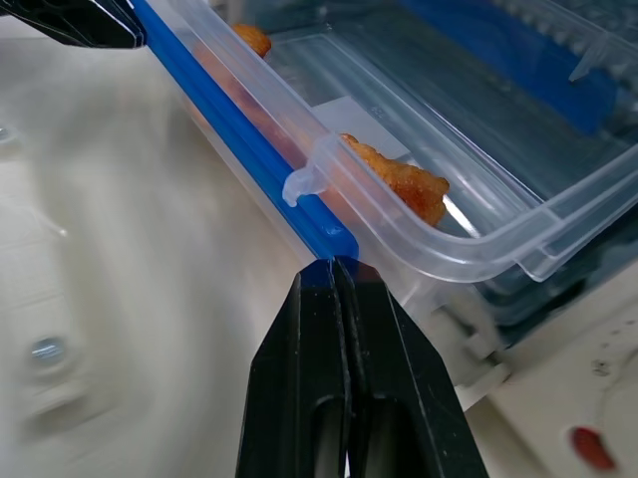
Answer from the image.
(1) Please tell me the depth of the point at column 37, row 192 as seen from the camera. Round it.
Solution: 18 centimeters
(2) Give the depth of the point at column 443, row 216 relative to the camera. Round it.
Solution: 19 centimeters
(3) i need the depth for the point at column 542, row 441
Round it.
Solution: 14 centimeters
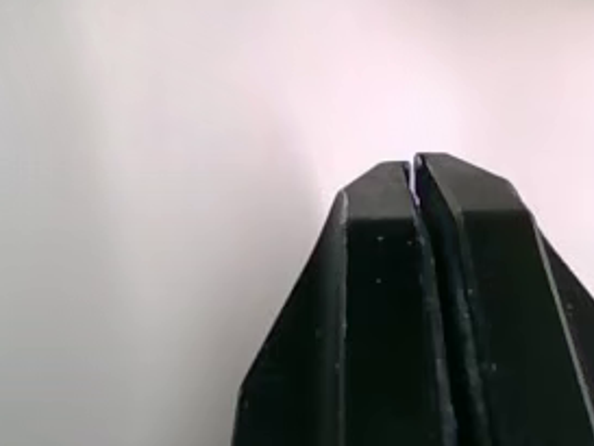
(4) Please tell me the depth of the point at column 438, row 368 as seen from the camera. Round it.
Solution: 6 centimeters
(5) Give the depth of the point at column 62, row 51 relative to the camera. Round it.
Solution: 14 centimeters
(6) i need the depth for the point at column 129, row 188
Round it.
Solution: 13 centimeters
